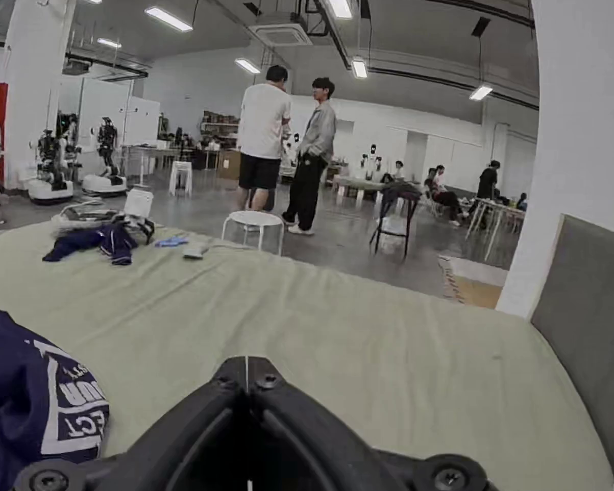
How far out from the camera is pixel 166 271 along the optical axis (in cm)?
75.9

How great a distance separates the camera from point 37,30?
2.07 m

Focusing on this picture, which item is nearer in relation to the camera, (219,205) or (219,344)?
(219,344)

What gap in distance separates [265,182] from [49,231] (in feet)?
7.27

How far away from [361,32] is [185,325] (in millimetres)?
9934

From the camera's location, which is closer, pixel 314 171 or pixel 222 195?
pixel 314 171

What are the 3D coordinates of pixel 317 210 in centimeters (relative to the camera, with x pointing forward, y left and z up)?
(502.4, -19.3, 60.0)

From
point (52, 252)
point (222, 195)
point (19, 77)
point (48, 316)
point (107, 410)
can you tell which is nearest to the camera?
point (107, 410)

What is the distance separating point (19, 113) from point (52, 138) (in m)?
0.89

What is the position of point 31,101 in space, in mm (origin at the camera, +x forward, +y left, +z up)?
(2433, 3752, 2052)

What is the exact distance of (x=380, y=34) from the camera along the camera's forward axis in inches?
290.95

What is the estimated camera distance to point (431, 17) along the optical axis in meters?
5.91

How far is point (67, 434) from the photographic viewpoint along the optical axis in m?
0.20

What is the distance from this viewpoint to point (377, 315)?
29.82 inches

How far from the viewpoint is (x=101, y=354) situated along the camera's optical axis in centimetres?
40.0

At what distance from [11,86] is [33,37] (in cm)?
82.1

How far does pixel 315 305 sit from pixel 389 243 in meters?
2.60

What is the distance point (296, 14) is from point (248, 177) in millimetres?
3984

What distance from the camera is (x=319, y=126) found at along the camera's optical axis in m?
2.79

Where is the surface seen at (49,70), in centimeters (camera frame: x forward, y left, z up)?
(250.3, 360.2, 259.5)

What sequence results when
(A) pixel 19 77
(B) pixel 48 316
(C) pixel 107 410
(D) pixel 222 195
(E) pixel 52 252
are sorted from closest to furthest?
(C) pixel 107 410, (B) pixel 48 316, (E) pixel 52 252, (A) pixel 19 77, (D) pixel 222 195

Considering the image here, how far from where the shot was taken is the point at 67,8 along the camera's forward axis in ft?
7.55

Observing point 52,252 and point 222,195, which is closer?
point 52,252
